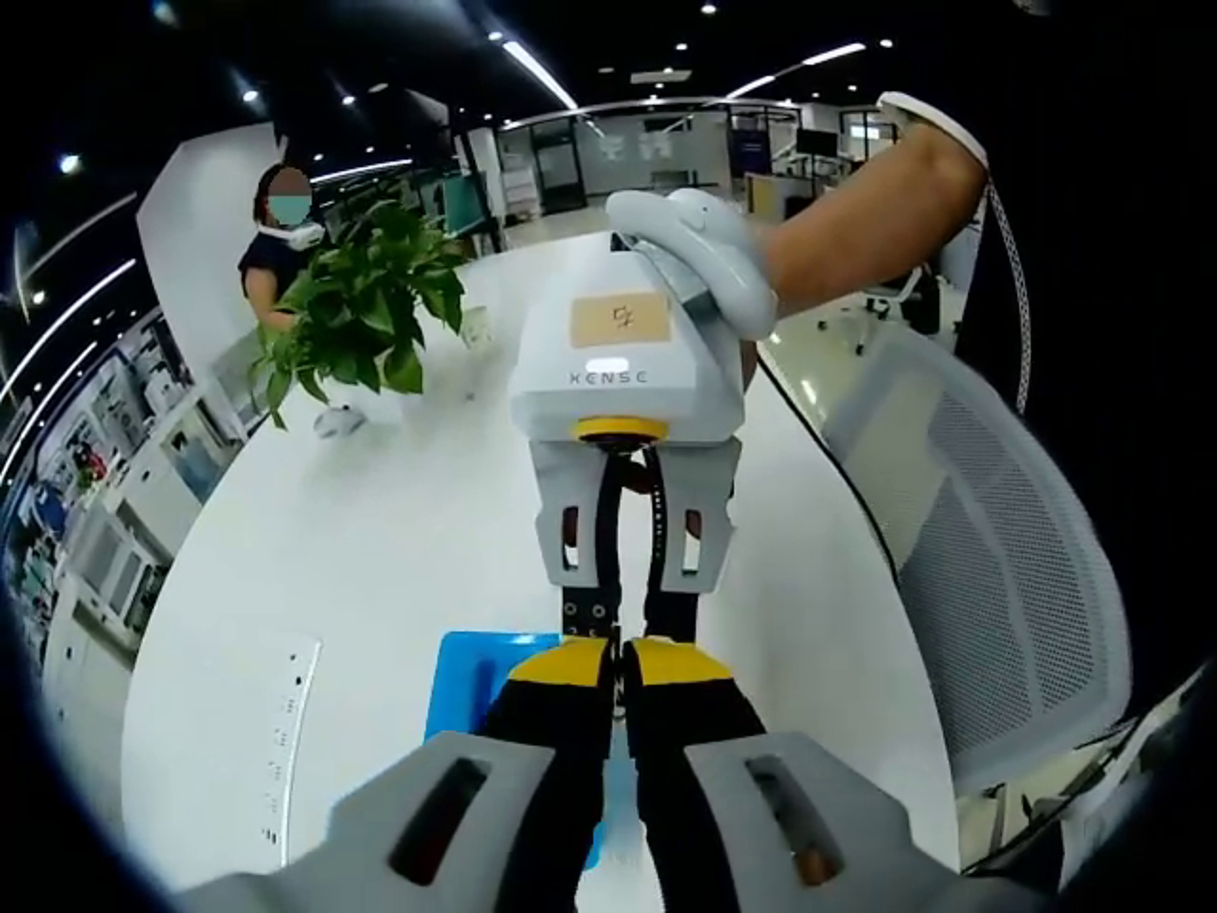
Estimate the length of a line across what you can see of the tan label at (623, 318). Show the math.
Actual span ≈ 2.5 cm
Endpoints: (571, 323), (668, 315)
Span in pixels = √((668 − 571)² + (323 − 315)²) = 97 px
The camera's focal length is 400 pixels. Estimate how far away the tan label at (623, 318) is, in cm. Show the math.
Distance from the camera = focal length × actual span ÷ span in pixels = 400 × 2.5 ÷ 97 = 10.3 cm
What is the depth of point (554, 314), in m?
0.10
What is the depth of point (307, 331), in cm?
42.0
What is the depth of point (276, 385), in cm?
39.3
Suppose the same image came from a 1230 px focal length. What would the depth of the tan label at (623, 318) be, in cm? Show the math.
Distance from the camera = focal length × actual span ÷ span in pixels = 1230 × 2.5 ÷ 97 = 31.7 cm
